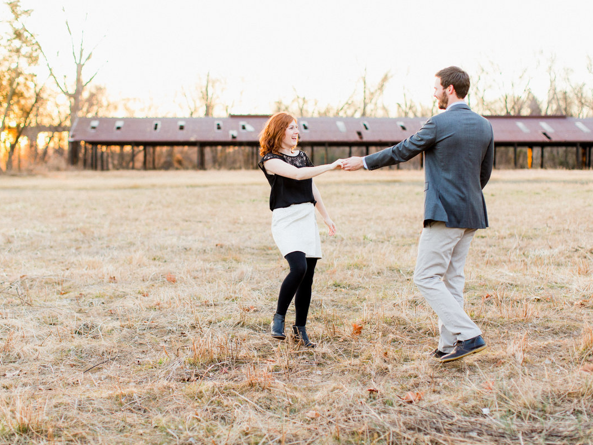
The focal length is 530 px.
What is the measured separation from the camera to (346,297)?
520 centimetres

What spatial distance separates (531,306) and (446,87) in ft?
7.36

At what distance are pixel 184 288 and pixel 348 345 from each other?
89.6 inches

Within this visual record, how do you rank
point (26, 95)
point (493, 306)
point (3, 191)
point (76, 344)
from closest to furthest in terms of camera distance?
1. point (76, 344)
2. point (493, 306)
3. point (3, 191)
4. point (26, 95)

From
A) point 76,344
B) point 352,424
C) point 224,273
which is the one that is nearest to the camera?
point 352,424

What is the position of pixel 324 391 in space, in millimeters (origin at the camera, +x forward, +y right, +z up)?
(2958, 157, -934)

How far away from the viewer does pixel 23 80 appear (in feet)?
114

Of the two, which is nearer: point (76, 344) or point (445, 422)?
point (445, 422)

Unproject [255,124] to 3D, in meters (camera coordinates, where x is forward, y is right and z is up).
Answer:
(38.42, -2.93, 7.03)

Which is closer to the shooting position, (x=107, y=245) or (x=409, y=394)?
(x=409, y=394)

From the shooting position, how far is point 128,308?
479cm

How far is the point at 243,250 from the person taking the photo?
26.4 ft

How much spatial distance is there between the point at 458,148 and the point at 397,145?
0.36 metres

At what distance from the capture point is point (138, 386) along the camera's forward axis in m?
3.10

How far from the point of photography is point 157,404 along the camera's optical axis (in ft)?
9.36

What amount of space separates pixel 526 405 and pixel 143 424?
1928 millimetres

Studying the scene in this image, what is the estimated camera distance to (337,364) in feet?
11.2

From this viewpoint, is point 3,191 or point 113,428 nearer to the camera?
point 113,428

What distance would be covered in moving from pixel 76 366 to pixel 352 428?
1926 mm

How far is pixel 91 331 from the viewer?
13.6 ft

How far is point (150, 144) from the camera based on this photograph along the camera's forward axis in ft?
118

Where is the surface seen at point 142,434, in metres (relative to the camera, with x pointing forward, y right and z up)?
(2.54, -0.74, -1.01)

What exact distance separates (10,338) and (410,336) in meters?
2.94
